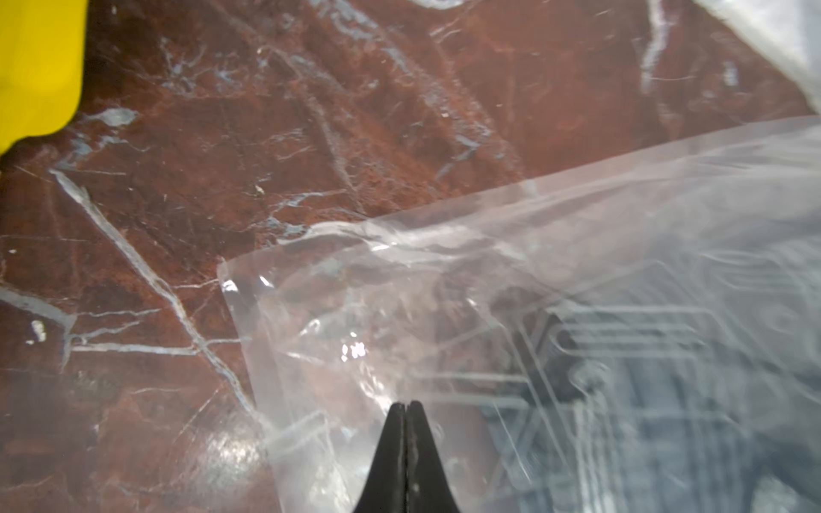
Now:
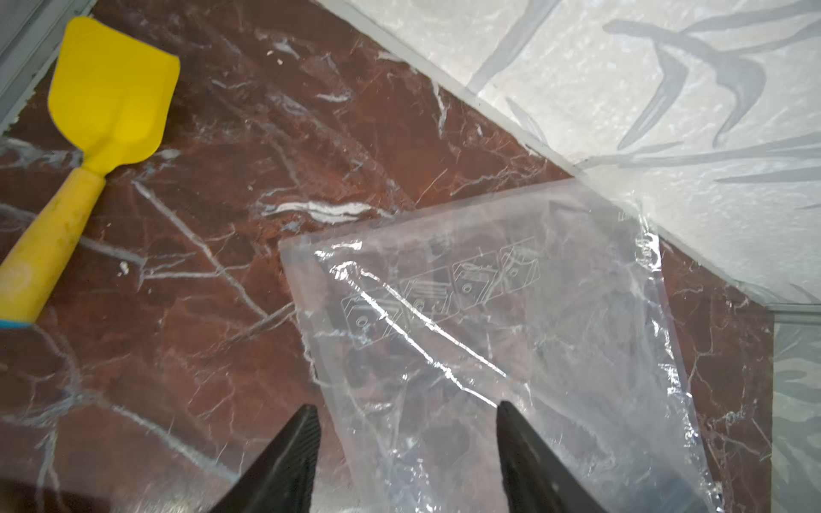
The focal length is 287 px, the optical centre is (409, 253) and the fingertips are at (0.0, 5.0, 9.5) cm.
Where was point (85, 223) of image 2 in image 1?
out of view
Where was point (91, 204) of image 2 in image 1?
out of view
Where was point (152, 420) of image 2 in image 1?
out of view
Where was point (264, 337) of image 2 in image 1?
[266, 468]
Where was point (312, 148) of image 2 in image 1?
[383, 109]
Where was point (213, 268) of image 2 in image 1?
[187, 340]
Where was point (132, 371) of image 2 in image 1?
[52, 506]
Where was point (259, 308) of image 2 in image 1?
[262, 416]
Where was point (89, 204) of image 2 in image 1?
out of view
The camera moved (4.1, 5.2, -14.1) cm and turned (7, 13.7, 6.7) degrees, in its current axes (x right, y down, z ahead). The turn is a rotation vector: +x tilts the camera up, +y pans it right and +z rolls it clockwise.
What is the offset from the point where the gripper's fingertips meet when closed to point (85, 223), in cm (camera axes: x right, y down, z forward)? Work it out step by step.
Match in image 1: out of view, so can't triangulate
Depth by eye ≈ 20.3 cm
Right of the camera = (x - centre x) * depth / focal length = (85 - 409) * 20.3 / 287 = -22.9 cm
Down from the camera = (y - centre y) * depth / focal length = (223 - 253) * 20.3 / 287 = -2.1 cm
From the fingertips = (right, down, depth) - fingertips = (-22.9, -2.1, 20.3) - (0.0, 5.0, 9.5) = (-22.9, -7.1, 10.8) cm
Between the fingers? no
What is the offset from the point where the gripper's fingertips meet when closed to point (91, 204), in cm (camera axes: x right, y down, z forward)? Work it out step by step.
Match in image 1: out of view, so can't triangulate
Depth by eye ≈ 20.5 cm
Right of the camera ≈ -22.8 cm
Down from the camera ≈ -3.3 cm
From the fingertips = (right, down, depth) - fingertips = (-22.8, -3.3, 20.5) - (0.0, 5.0, 9.5) = (-22.8, -8.3, 11.0) cm
Between the fingers? no
